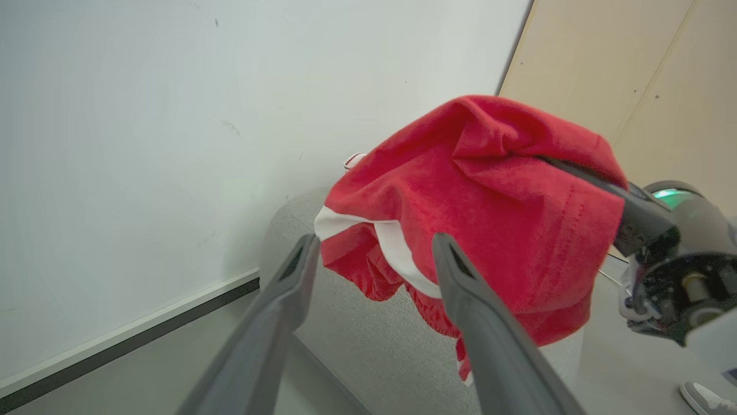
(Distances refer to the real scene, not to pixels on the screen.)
Distance, point 116,359 to point 107,105?
roughly 47.9 cm
Where along the depth axis is point 205,304, counting from the camera?
roughly 64.9 cm
Range to point 543,22?
roughly 100.5 cm
